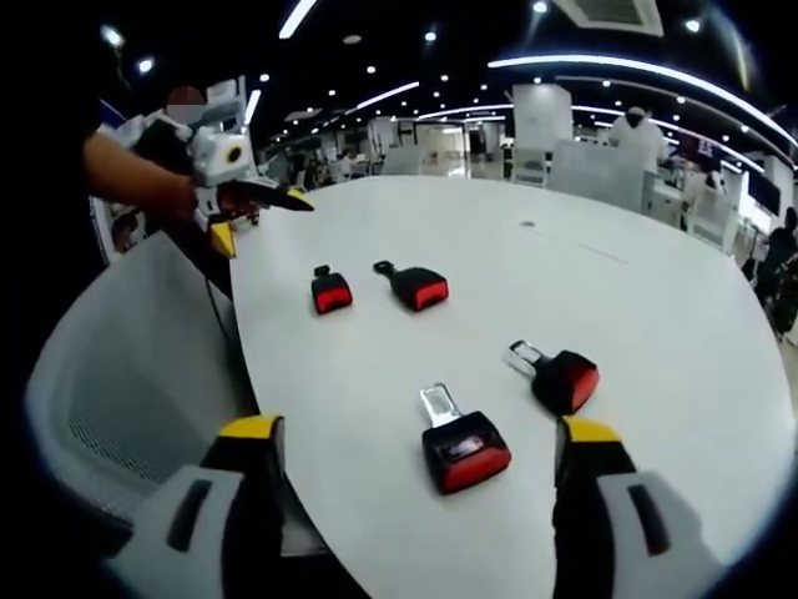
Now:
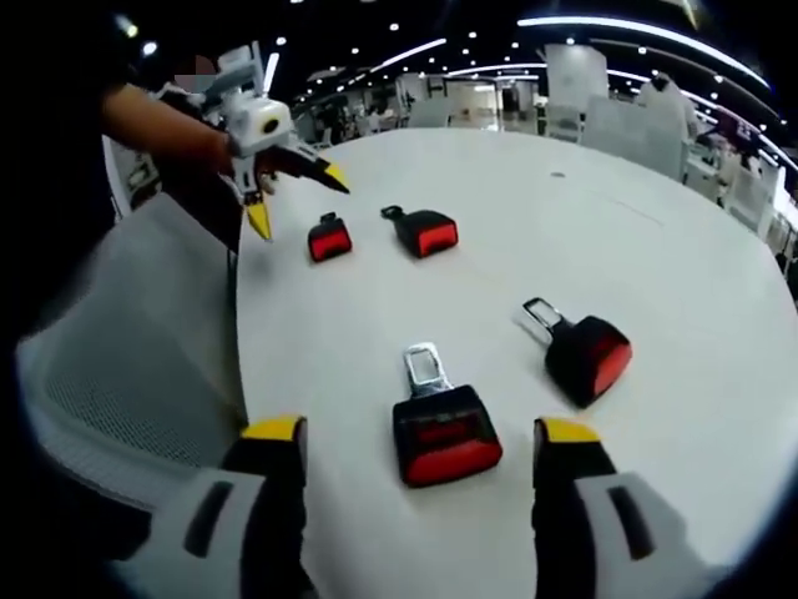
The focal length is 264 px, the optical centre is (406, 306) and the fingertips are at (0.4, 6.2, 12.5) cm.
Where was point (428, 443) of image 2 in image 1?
[456, 457]
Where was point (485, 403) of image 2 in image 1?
[494, 424]
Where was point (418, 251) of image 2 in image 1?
[414, 305]
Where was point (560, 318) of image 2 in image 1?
[540, 355]
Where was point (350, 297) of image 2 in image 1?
[360, 347]
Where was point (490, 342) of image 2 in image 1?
[486, 379]
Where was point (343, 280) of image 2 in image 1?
[350, 332]
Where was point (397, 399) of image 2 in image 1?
[422, 428]
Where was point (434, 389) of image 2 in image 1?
[450, 418]
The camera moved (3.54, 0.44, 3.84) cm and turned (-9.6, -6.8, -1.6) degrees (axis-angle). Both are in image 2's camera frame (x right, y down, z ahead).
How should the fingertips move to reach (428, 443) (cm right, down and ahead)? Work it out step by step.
Same point in image 1: (456, 457)
Lens distortion: too large to triangulate
Estimated depth ~ 11.1 cm
Right of the camera ~ 1.0 cm
Down from the camera ~ 6.4 cm
From the fingertips = (right, down, depth) - fingertips = (1.0, 6.4, 11.1) - (0.4, 6.2, 12.5) = (0.6, 0.2, -1.4) cm
Between the fingers? yes
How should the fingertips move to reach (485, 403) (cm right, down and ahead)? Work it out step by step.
Same point in image 1: (494, 424)
Lens distortion: too large to triangulate
Estimated depth ~ 14.7 cm
Right of the camera ~ 4.8 cm
Down from the camera ~ 5.9 cm
From the fingertips = (right, down, depth) - fingertips = (4.8, 5.9, 14.7) - (0.4, 6.2, 12.5) = (4.4, -0.3, 2.2) cm
Between the fingers? no
